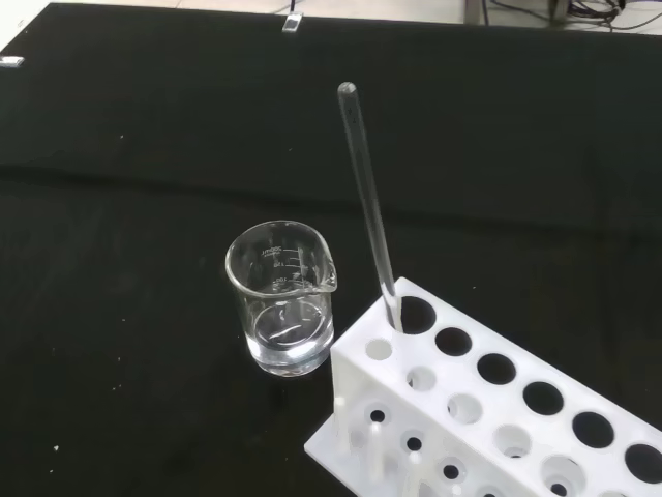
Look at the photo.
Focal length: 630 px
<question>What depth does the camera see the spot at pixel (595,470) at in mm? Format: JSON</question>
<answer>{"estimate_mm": 316}</answer>
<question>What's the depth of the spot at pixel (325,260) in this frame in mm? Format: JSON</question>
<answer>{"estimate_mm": 410}</answer>
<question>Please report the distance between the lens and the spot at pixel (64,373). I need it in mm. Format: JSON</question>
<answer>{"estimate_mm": 473}</answer>
